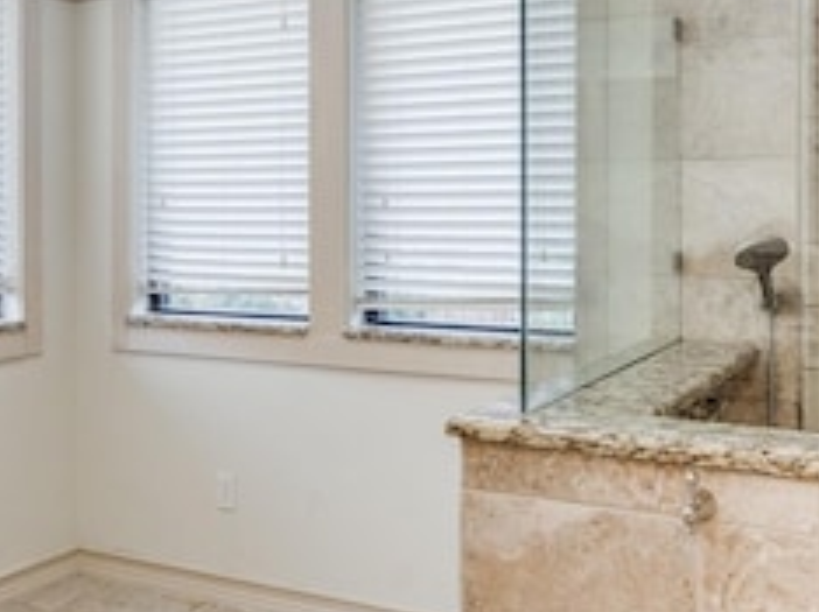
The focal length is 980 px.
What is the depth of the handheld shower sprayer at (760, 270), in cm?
222.7
